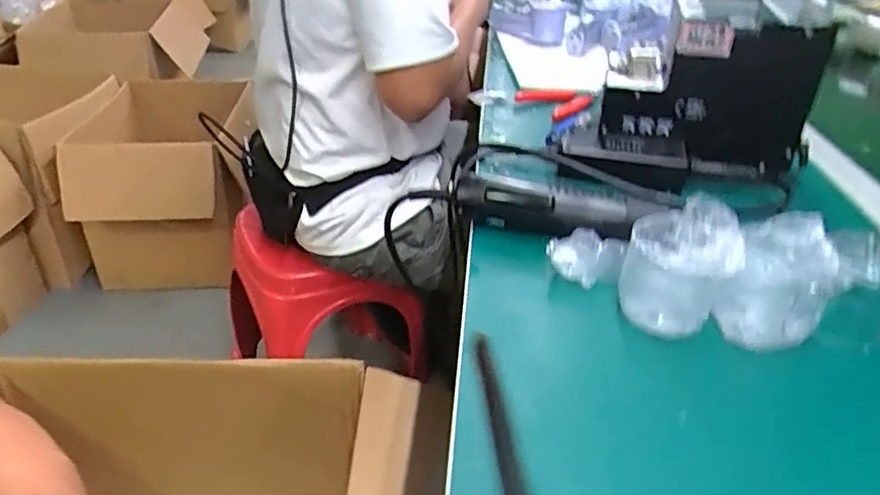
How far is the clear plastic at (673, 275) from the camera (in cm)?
37.5
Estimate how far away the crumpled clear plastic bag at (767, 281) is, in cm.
36.9
